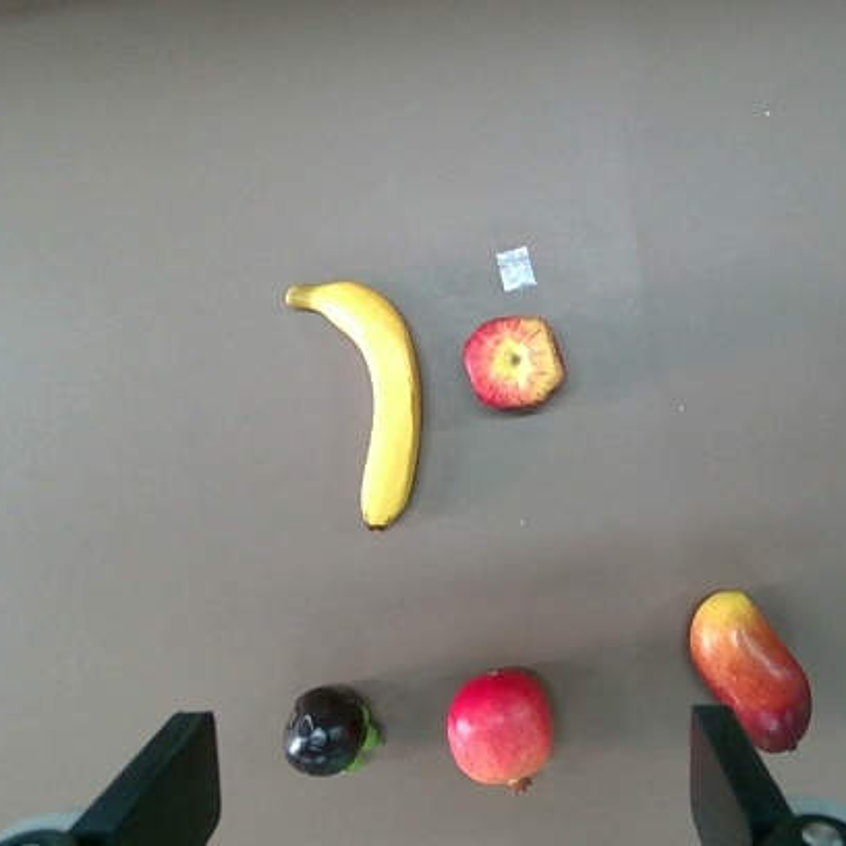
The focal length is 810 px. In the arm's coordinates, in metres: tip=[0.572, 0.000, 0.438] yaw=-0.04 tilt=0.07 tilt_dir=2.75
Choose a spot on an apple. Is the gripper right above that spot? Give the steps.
Apple: at (511, 353)
Where the gripper would land: (537, 468)
Gap right in the image ≈ -0.013 m
Gap up in the image ≈ 0.086 m
Image right, in the arm's axes = (cos(yaw), sin(yaw)) = (cos(-0.04), sin(-0.04)) = (0.999, -0.040)
Image up, in the arm's axes = (-sin(yaw), cos(yaw)) = (0.040, 0.999)
Move = gap right × image right + gap up × image up = -0.013 × (0.999, -0.040) + 0.086 × (0.040, 0.999) = (-0.010, 0.086) m
Goal = tip + move = (0.572, 0.000) + (-0.010, 0.086) = (0.562, 0.086) m
Length of the move = √((-0.010)² + 0.086²) = 0.087 m
Lined up (within 0.02 m)? 0.087 ≥ 0.02, so no
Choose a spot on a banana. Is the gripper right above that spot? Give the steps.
Banana: at (363, 316)
Where the gripper would land: (537, 468)
Gap right in the image ≈ -0.121 m
Gap up in the image ≈ 0.115 m
Image right, in the arm's axes = (cos(yaw), sin(yaw)) = (cos(-0.04), sin(-0.04)) = (0.999, -0.040)
Image up, in the arm's axes = (-sin(yaw), cos(yaw)) = (0.040, 0.999)
Move = gap right × image right + gap up × image up = -0.121 × (0.999, -0.040) + 0.115 × (0.040, 0.999) = (-0.116, 0.120) m
Goal = tip + move = (0.572, 0.000) + (-0.116, 0.120) = (0.456, 0.120) m
Length of the move = √((-0.116)² + 0.120²) = 0.167 m
Lined up (within 0.02 m)? 0.167 ≥ 0.02, so no
